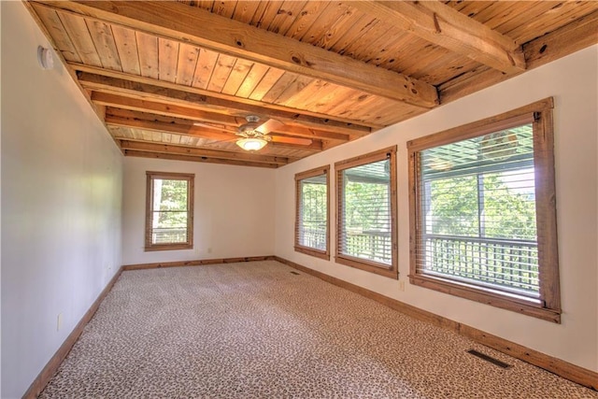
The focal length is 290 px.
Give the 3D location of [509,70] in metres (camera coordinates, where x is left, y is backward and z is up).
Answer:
(-1.74, -2.38, 1.06)

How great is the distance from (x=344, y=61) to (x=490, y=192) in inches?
70.6

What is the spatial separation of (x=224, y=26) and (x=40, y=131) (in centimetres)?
138

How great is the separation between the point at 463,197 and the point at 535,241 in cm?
73

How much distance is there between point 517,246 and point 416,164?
1349 millimetres

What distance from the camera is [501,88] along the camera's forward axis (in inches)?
103

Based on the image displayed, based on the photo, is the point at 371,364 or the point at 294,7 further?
the point at 371,364

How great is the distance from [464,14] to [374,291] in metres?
3.26

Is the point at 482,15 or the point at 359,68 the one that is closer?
the point at 482,15

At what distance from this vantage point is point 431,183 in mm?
3305

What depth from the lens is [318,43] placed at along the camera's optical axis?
7.46ft

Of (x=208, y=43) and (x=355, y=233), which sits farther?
(x=355, y=233)

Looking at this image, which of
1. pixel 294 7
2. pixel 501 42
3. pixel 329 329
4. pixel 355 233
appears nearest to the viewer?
pixel 294 7

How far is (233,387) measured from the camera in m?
1.98

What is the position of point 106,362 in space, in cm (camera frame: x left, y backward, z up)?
(153, -229, -129)

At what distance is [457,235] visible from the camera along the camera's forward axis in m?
2.98

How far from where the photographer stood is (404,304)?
11.6 ft

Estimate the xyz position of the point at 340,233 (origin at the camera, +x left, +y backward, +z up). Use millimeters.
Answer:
(-698, -4832, -565)

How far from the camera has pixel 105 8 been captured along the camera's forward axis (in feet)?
5.43

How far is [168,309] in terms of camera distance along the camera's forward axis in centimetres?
354

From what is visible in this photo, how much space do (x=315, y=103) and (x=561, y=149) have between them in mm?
2212

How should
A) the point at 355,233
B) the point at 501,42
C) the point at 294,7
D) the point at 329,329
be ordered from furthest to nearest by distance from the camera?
the point at 355,233
the point at 329,329
the point at 501,42
the point at 294,7

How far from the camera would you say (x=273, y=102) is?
318 cm
